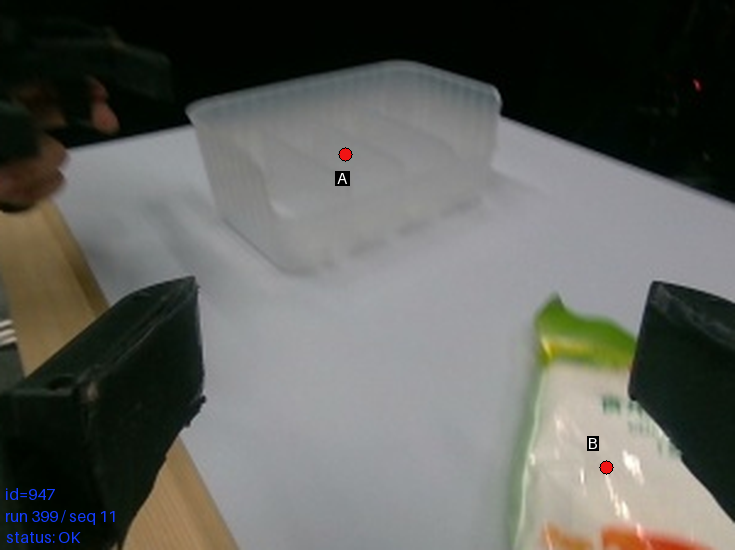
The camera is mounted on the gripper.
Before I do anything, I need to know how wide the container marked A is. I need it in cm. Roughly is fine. 25 centimeters
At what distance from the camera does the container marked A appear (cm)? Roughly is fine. 45 centimeters
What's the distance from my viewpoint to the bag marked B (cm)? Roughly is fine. 24 centimeters
